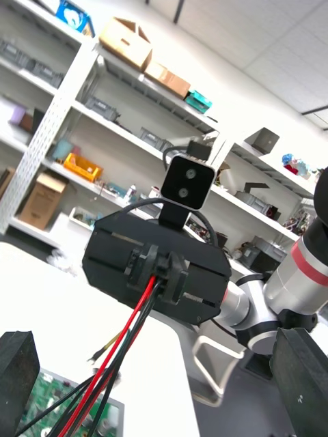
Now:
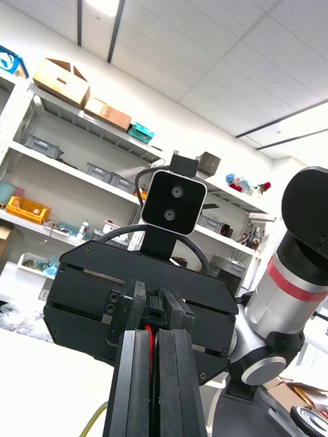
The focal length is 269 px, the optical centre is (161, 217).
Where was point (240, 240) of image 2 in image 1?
[287, 225]
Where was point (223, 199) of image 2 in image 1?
[275, 180]
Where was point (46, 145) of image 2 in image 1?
[104, 106]
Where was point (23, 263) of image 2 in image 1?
[74, 216]
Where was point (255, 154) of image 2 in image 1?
[320, 135]
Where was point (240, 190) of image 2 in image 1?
[296, 172]
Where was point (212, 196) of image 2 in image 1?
[264, 176]
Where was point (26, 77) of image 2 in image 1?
[93, 36]
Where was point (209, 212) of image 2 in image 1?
[258, 191]
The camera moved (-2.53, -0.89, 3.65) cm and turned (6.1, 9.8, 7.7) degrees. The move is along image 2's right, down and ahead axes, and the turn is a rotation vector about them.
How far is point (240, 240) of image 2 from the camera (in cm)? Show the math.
Same point in image 1: (287, 225)
Lens distortion: small
With the camera's turn undone = (287, 225) rotated by (-6.1, -9.8, -7.7) degrees = (237, 239)
Parallax in x = 237 - 240 = -3 px, too small to triangulate
Estimated depth ~ 303.4 cm
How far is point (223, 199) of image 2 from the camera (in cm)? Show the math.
Same point in image 1: (275, 180)
Lens distortion: small
With the camera's turn undone = (275, 180) rotated by (-6.1, -9.8, -7.7) degrees = (219, 199)
Parallax in x = 219 - 223 = -4 px, too small to triangulate
Estimated depth ~ 323.9 cm
